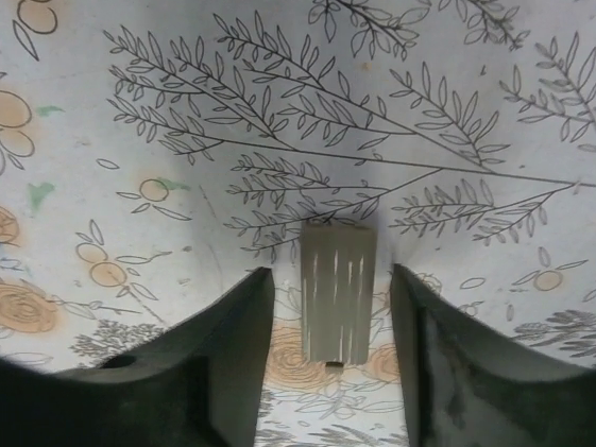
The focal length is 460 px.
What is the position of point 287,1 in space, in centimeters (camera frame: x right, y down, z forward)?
(-0.2, -5.2, 10.7)

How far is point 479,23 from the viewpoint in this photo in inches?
4.15

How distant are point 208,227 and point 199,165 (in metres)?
0.02

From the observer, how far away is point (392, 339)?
17.3 centimetres

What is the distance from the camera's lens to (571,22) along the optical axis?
0.339 feet

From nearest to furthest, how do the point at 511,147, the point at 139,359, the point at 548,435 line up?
the point at 548,435 < the point at 139,359 < the point at 511,147

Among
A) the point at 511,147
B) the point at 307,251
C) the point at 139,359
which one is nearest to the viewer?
the point at 139,359

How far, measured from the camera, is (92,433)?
49 millimetres

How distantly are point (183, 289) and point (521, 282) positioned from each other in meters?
0.12

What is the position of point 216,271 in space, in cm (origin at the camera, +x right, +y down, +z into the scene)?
(-2.7, 1.6, 15.9)

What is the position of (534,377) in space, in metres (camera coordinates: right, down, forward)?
(0.032, 0.021, 0.060)

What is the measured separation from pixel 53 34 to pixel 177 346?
0.277 ft

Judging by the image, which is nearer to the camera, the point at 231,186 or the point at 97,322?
the point at 231,186

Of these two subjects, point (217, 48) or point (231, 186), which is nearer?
point (217, 48)

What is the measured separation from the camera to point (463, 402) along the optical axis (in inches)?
2.63

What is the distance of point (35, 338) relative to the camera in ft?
0.61

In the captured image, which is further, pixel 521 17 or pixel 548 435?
pixel 521 17

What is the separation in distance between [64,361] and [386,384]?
13.3 centimetres

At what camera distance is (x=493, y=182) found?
13.0 cm

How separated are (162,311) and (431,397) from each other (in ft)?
0.37

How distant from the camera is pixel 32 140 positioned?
13.4 centimetres

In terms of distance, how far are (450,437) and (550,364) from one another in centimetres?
2.0

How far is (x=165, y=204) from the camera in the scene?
14.4 cm
